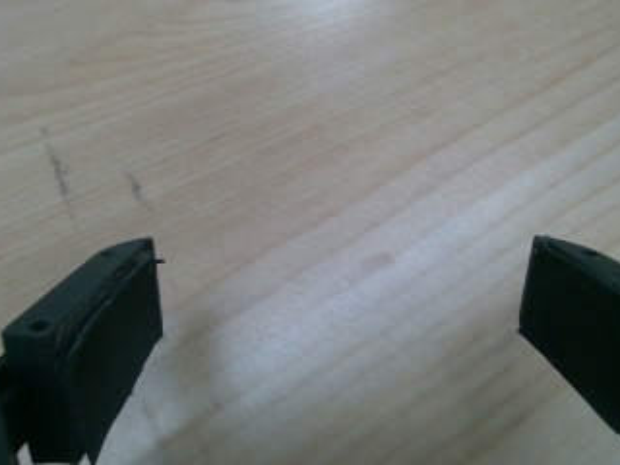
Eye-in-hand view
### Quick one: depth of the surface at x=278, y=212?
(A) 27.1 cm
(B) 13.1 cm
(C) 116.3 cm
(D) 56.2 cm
(B) 13.1 cm

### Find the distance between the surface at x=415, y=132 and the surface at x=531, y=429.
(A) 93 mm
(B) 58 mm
(A) 93 mm

